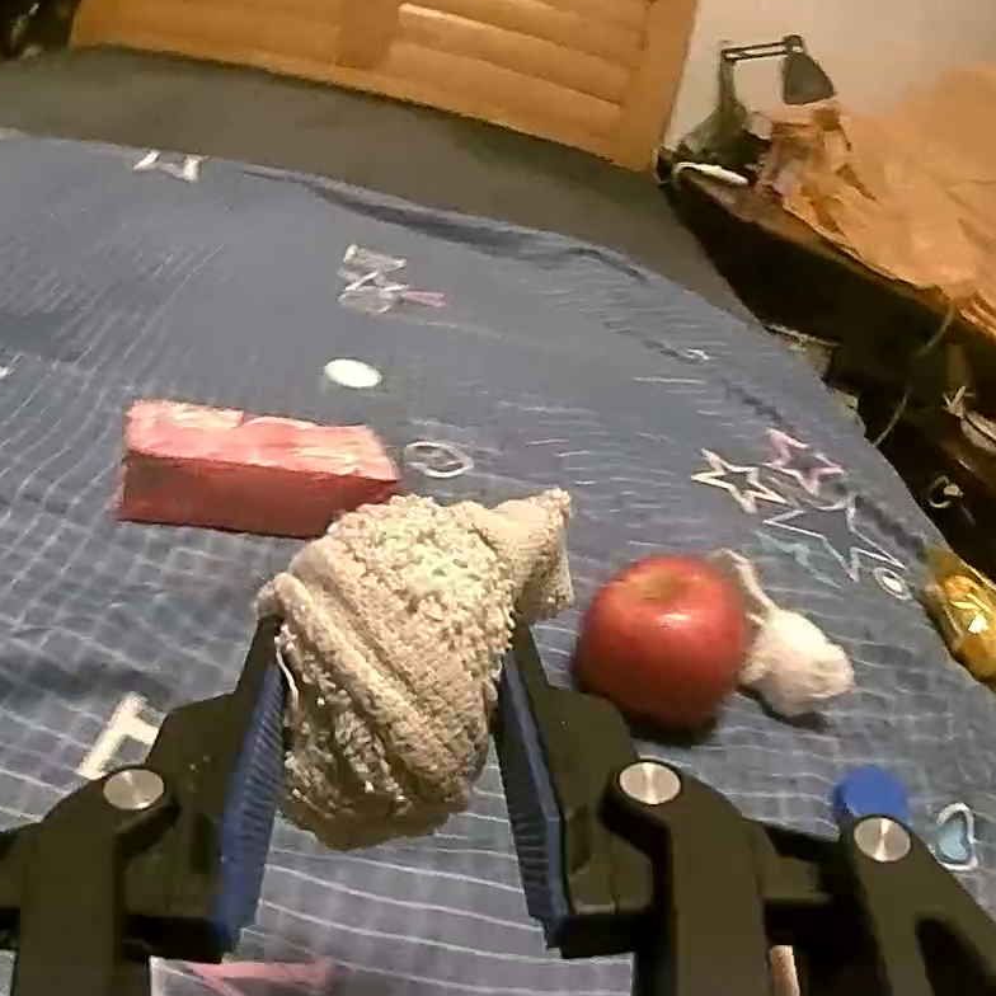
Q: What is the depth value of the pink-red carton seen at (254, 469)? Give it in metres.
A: 0.358 m
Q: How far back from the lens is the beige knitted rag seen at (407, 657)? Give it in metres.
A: 0.102 m
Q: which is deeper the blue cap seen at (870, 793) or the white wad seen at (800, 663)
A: the white wad
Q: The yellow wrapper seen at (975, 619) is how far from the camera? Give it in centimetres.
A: 39.7 cm
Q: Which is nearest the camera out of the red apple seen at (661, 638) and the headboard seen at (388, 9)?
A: the red apple
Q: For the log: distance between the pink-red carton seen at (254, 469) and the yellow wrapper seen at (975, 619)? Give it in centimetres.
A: 45.6 cm
